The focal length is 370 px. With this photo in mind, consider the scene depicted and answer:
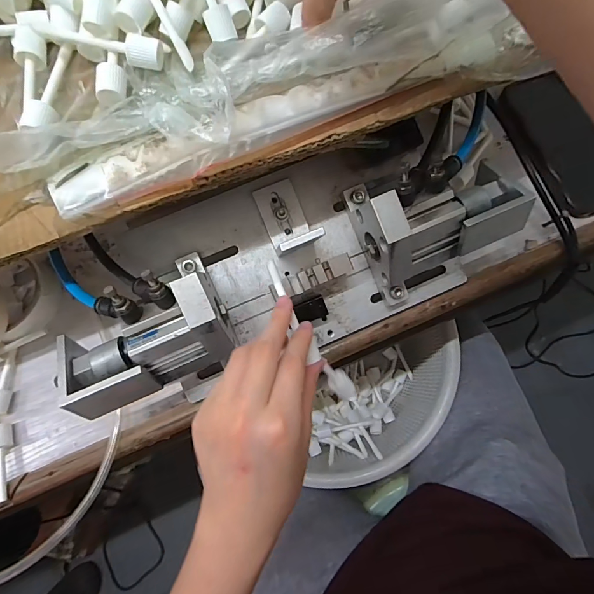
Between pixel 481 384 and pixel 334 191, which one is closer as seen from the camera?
pixel 334 191

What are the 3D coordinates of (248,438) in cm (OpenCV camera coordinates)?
(-2.6, 7.7, 20.3)

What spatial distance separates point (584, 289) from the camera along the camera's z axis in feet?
3.631

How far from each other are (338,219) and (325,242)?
24mm

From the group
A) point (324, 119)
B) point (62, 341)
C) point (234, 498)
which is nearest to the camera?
point (234, 498)

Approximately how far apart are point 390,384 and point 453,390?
0.118 metres

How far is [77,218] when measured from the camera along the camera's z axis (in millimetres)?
236

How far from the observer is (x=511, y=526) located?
355 millimetres

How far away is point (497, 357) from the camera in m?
0.566

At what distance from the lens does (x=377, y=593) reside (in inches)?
15.43

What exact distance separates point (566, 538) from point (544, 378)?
0.758 metres

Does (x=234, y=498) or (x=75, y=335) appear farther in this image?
(x=75, y=335)

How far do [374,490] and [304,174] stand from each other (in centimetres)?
46.5

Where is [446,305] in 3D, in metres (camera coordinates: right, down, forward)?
(0.142, 0.008, 0.356)

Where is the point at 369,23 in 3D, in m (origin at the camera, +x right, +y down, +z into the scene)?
(0.041, -0.154, 0.211)

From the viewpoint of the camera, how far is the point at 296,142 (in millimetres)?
248

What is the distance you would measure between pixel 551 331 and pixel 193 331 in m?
1.203

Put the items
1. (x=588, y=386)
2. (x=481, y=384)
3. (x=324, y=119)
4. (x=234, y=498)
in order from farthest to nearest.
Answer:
(x=588, y=386) → (x=481, y=384) → (x=324, y=119) → (x=234, y=498)

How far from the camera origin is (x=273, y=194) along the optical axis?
0.325 metres

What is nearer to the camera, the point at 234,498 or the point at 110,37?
the point at 234,498

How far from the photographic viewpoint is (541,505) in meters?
0.406

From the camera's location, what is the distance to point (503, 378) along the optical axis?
1.769ft

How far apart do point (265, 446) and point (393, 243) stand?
16.6 cm
